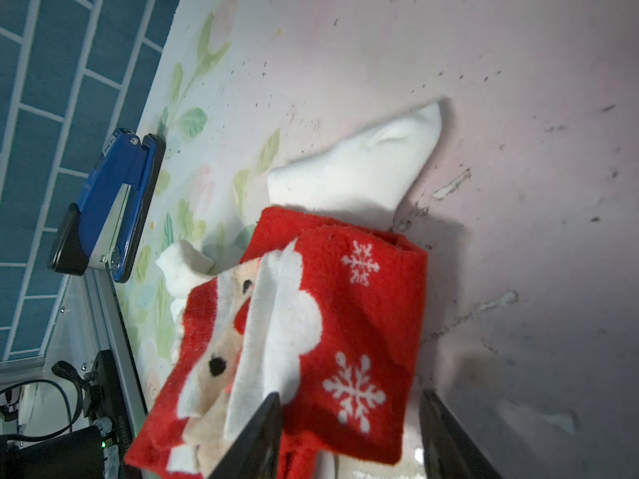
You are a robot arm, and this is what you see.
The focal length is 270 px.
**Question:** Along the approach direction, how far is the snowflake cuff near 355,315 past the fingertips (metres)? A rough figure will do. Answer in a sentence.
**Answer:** Ignoring sideways offset, the snowflake cuff near 355,315 is ahead of the fingertips along the gripper's axis by 0.01 metres.

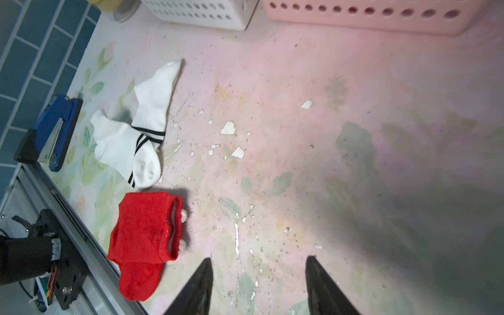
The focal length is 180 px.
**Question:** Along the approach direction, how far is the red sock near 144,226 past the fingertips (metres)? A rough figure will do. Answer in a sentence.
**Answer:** Ignoring sideways offset, the red sock near 144,226 is ahead of the fingertips along the gripper's axis by 0.11 metres.

